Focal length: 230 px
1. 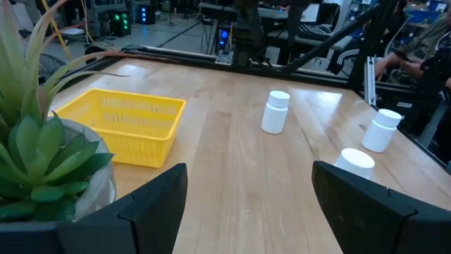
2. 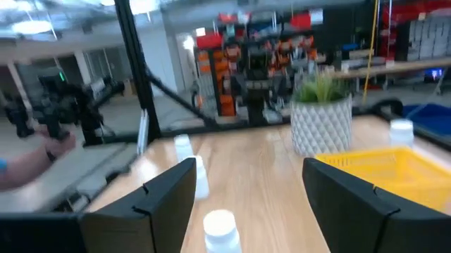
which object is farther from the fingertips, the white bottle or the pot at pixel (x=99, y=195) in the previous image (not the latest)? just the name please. The white bottle.
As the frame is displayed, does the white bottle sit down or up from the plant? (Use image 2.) Down.
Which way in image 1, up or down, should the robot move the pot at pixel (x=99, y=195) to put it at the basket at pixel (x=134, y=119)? Up.
